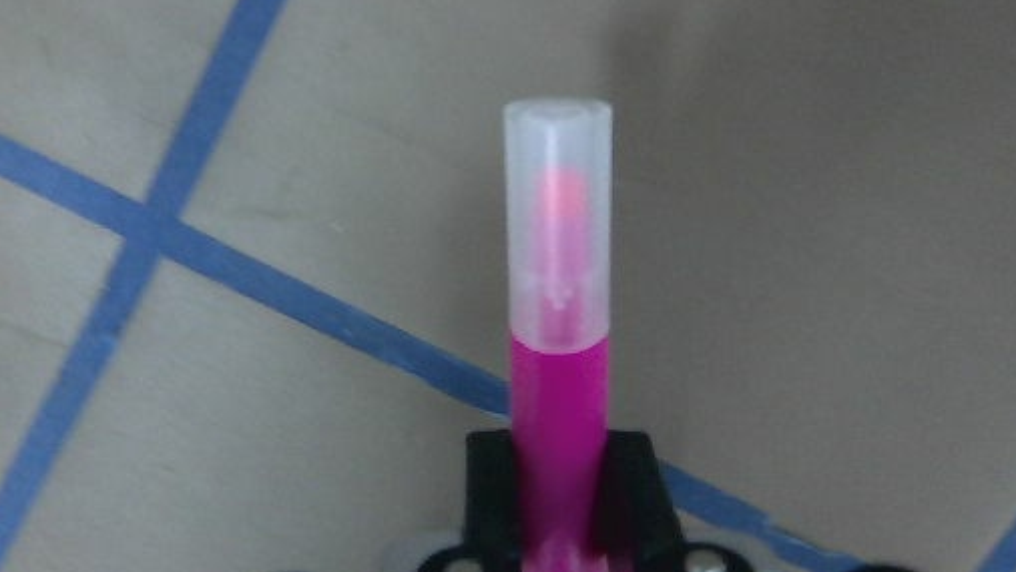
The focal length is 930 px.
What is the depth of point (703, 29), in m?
0.218
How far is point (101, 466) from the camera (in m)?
0.246
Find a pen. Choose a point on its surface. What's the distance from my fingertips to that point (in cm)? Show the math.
Where the fingertips would meet: at (557, 490), depth: about 16.0 cm
Pen: at (557, 137), depth: about 13.9 cm
Ahead = object depth - fingertip depth = 13.9 - 16.0 = -2.1 cm
Right of the fingertips: about -0.2 cm
Down from the fingertips: about -6.0 cm
Total distance = sqrt(ahead^2 + right^2 + down^2) = sqrt((-2.1)^2 + (-0.2)^2 + (-6.0)^2) = 6.4 cm
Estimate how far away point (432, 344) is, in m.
0.237
